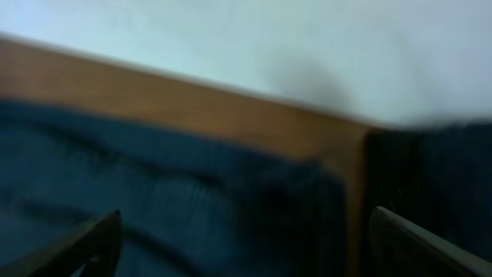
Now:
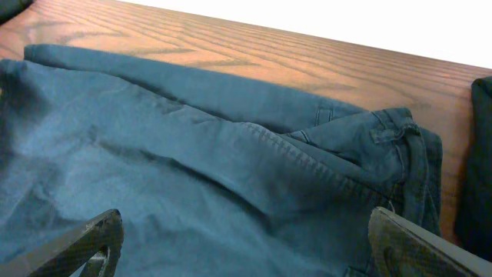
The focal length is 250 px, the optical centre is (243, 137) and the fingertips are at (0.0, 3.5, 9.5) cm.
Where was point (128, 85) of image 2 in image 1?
[55, 146]
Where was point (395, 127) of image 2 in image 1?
[308, 178]
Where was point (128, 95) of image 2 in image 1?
[58, 152]
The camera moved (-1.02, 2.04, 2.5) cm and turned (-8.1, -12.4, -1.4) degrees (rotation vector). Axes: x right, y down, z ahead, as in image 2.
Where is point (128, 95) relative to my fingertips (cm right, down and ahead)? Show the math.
In image 1: (58, 152)
Lens distortion: small, but there's too little parallax to triangulate reliably
Depth ≈ 28.7 cm
Right of the camera = (x - centre x) × depth / focal length = (128 - 243) × 28.7 / 250 = -13.2 cm
Down from the camera = (y - centre y) × depth / focal length = (95 - 137) × 28.7 / 250 = -4.8 cm
From the fingertips = (right, down, depth) - fingertips = (-13.2, -4.8, 28.7) - (0.0, 3.5, 9.5) = (-13.2, -8.3, 19.2) cm
Between the fingers? no
